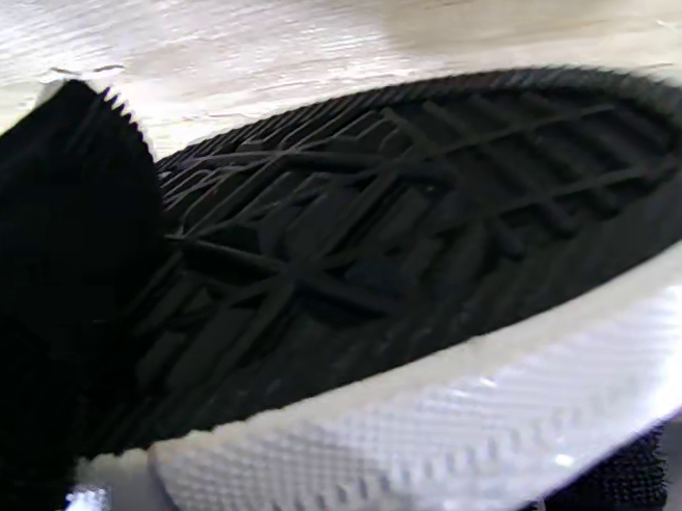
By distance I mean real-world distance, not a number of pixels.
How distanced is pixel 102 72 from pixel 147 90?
1.3 cm

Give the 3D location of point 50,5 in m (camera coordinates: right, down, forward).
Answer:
(-0.072, -0.062, 0.143)

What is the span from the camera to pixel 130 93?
0.18 m

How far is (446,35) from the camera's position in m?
0.12

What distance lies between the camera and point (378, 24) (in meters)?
0.12

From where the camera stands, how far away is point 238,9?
12.8 centimetres

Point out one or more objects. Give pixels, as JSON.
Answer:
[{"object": "shoe", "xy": [419, 231]}]

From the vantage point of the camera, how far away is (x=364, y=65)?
0.14m

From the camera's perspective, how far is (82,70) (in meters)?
0.17

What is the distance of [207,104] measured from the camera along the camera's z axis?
176 millimetres

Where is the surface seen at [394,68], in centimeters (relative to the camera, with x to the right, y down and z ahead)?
(1.2, -4.2, 13.5)

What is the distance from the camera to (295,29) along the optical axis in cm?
13.1
